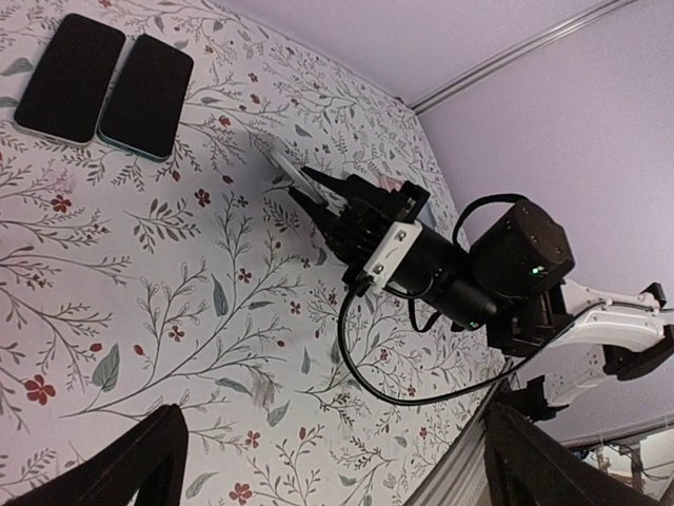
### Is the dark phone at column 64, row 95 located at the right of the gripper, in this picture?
no

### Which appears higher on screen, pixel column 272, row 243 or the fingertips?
pixel column 272, row 243

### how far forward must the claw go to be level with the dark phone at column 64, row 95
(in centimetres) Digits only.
18.1

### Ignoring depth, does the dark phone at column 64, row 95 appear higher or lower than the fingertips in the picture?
higher

